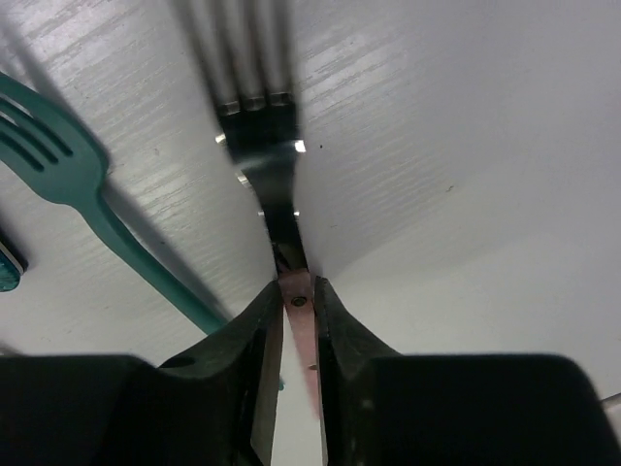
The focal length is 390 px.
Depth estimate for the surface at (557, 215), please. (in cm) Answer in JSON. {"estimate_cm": 15.3}
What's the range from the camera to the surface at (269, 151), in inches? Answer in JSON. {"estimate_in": 4.5}
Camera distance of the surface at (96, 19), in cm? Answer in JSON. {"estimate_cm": 8.8}
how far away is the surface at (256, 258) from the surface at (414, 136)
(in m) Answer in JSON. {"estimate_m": 0.069}
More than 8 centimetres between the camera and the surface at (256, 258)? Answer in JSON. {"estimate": true}
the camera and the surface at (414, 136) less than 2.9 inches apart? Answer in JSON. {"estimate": false}
